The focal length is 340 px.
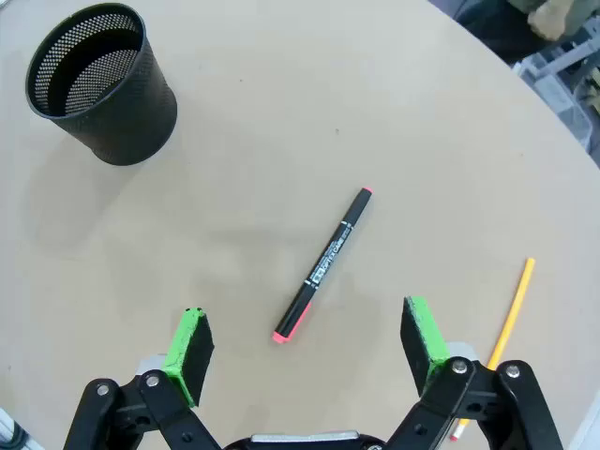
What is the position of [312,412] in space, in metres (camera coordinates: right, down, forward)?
(0.009, 0.141, 0.240)

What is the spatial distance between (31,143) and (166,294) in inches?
7.25

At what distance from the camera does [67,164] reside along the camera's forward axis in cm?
22.7

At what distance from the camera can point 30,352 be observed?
209 millimetres

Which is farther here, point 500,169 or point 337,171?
point 500,169

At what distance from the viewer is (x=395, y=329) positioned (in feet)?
0.836

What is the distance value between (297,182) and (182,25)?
0.178 metres

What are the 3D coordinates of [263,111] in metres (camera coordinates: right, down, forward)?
(-0.029, -0.095, 0.254)

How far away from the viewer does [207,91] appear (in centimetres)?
24.8

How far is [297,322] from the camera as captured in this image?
23.9 cm

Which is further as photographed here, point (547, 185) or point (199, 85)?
point (547, 185)

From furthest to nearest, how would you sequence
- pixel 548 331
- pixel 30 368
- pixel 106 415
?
pixel 548 331 → pixel 30 368 → pixel 106 415

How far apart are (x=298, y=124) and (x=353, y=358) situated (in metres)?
0.187

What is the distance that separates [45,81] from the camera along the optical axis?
0.155 metres

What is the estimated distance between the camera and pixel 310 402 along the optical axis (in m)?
0.241

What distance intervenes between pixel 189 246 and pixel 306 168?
0.342ft

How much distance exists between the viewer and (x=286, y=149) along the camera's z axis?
25.4 centimetres

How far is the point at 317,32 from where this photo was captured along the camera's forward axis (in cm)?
26.7

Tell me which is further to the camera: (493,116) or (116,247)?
(493,116)

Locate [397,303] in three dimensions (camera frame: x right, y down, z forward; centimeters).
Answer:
(7.6, 5.6, 25.7)

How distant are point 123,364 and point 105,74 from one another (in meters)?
0.224

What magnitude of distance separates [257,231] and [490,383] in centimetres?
18.9

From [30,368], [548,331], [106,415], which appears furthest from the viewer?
[548,331]
